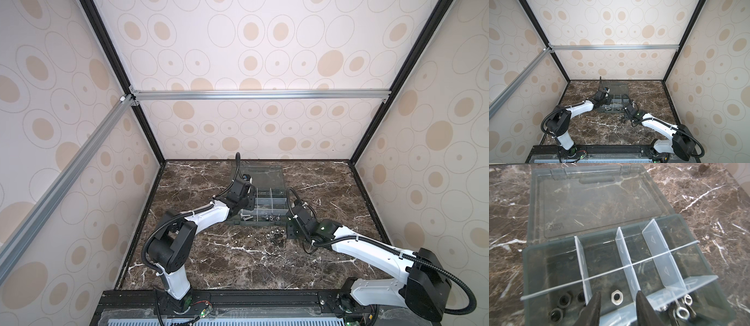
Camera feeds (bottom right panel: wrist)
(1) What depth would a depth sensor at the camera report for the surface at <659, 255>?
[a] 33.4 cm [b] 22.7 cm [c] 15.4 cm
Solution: [c] 15.4 cm
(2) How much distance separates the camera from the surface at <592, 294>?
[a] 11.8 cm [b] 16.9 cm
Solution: [b] 16.9 cm
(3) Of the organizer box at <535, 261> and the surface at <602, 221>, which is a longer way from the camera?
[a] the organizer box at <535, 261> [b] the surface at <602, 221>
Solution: [b] the surface at <602, 221>
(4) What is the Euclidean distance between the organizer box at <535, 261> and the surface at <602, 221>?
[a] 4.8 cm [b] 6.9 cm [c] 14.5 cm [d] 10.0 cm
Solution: [c] 14.5 cm
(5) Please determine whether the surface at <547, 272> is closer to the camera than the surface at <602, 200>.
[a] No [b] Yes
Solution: [b] Yes
